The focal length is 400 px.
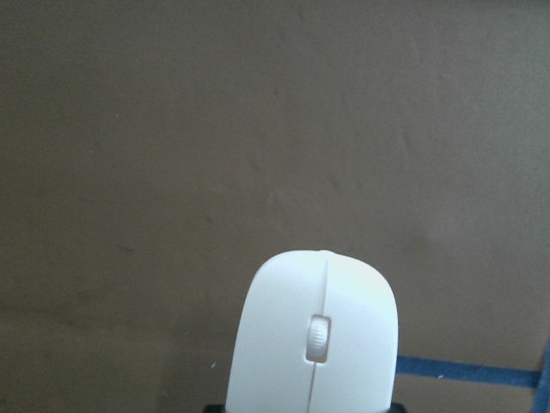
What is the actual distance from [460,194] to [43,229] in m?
0.215

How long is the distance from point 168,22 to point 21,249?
13.3cm

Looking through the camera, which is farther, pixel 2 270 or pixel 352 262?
pixel 2 270

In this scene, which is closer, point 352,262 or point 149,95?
point 352,262

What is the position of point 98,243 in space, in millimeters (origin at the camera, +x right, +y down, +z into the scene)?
(-89, 18, 201)

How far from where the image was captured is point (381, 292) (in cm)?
14.0

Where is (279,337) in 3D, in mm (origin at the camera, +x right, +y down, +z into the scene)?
(1, 42, 132)

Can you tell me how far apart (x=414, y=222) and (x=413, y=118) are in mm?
55

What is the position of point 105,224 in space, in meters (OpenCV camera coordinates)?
(-0.085, 0.008, 0.201)

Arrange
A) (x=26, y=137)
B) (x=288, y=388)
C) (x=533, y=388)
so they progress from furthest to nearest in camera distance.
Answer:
(x=533, y=388) → (x=26, y=137) → (x=288, y=388)

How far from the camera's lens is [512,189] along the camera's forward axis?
0.705 ft

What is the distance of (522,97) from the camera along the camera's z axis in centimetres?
21.2

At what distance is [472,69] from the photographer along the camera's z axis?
0.209 meters

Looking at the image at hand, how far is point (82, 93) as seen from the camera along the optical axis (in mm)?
195

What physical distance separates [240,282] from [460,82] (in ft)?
0.510

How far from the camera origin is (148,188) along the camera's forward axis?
0.659ft

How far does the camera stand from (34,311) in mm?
201

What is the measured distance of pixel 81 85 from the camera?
19.5cm

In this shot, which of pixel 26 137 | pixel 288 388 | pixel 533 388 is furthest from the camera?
pixel 533 388

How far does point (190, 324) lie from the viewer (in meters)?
0.207

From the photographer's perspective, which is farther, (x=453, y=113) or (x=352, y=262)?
(x=453, y=113)

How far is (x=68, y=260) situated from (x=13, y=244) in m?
0.028

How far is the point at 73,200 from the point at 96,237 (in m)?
0.021
